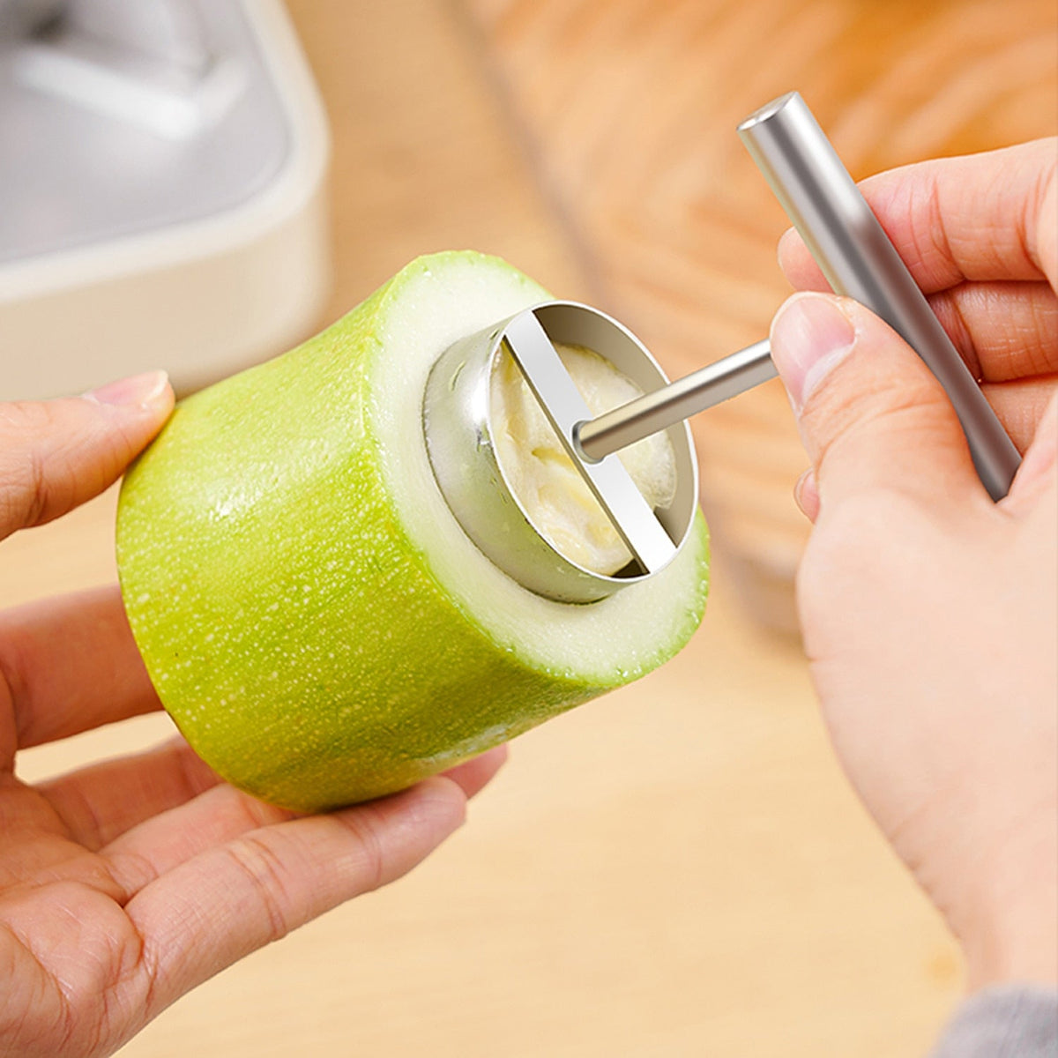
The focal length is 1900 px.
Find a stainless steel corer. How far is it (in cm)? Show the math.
Location: (686, 397)
Edges: (449, 502), (897, 257)
Size in pixels = sqrt((897 - 449)**2 + (502 - 257)**2) = 511 px
Actual size ~ 7.7 cm
Distance from the camera = focal length * actual size / size in pixels = 1900 * 7.7 / 511 = 28.6 cm
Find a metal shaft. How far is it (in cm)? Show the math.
Location: (868, 264)
Edges: (761, 108), (1011, 480)
Size in pixels = sqrt((1011 - 761)**2 + (480 - 108)**2) = 448 px
Actual size ~ 6.2 cm
Distance from the camera = focal length * actual size / size in pixels = 1900 * 6.2 / 448 = 26.3 cm
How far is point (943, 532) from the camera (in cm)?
24.6
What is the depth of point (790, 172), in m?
0.26
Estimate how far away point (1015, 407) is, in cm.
31.6
